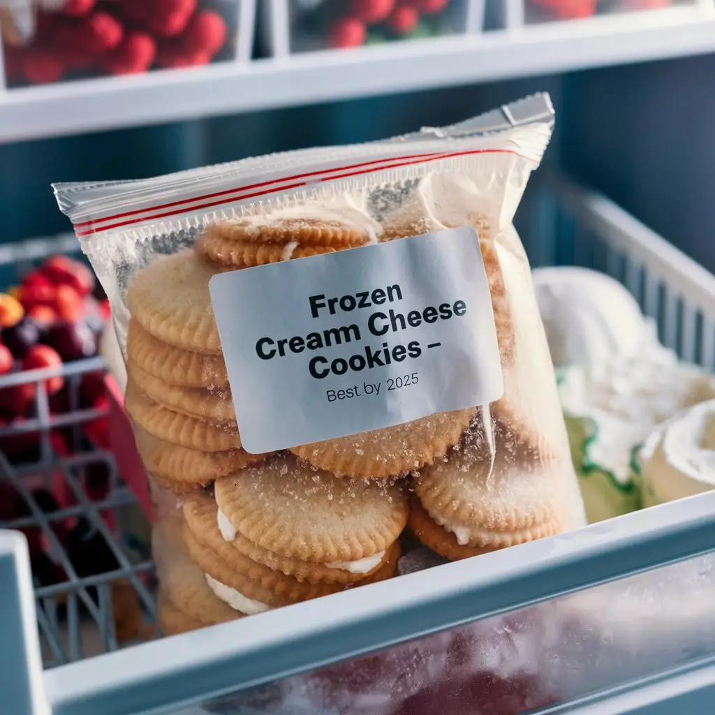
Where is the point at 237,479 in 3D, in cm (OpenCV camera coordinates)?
(-7, 7, 52)

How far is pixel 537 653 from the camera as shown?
0.45m

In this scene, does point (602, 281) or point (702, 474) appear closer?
point (702, 474)

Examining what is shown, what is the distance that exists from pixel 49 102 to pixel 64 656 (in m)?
0.40

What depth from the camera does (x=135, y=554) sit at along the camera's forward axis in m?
0.77

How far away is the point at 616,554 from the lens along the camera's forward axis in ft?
1.45

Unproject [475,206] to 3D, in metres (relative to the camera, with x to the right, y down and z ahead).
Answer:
(0.07, -0.09, 0.56)

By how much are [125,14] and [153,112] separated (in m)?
0.09

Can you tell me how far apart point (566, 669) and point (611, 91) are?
90cm

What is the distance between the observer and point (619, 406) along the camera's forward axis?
0.74 m

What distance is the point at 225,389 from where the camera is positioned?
0.51 meters

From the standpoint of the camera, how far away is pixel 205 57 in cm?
72

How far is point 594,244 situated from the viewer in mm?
1110

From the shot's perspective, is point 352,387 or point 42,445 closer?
point 352,387

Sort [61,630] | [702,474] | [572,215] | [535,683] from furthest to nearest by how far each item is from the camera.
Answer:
[572,215], [61,630], [702,474], [535,683]

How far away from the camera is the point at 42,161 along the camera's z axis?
1139mm

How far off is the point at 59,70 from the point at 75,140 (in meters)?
0.49

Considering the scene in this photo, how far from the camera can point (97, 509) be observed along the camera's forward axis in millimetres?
762

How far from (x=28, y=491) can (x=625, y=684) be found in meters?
0.54

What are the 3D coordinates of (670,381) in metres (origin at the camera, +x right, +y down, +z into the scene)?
(0.26, 0.02, 0.75)

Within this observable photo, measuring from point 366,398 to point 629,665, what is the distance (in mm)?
201

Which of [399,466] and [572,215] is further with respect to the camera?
[572,215]

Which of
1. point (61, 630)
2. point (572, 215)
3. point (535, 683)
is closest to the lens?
point (535, 683)
